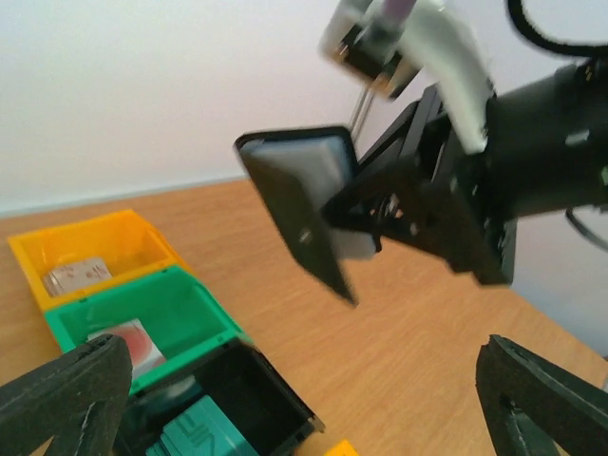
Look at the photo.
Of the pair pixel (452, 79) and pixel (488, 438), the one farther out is pixel (488, 438).
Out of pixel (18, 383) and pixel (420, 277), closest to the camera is pixel (18, 383).
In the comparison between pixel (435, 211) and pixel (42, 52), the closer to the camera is pixel (435, 211).
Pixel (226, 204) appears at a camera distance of 707 millimetres.
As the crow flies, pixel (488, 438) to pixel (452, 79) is 496 millimetres.
